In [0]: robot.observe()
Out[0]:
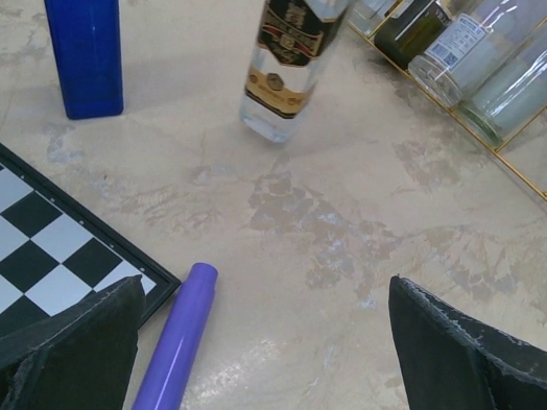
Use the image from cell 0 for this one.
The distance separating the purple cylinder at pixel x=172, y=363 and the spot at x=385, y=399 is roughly nineteen centimetres.
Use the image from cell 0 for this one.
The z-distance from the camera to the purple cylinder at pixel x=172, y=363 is thirty-four centimetres.
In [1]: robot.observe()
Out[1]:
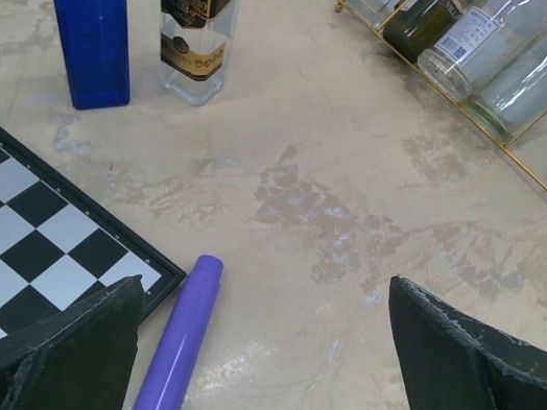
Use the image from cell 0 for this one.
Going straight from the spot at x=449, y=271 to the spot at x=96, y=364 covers forty-five centimetres.
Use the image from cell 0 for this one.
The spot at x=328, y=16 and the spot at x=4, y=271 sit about thirty-three centimetres from each other.
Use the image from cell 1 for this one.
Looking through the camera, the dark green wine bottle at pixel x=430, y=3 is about sixty centimetres away.
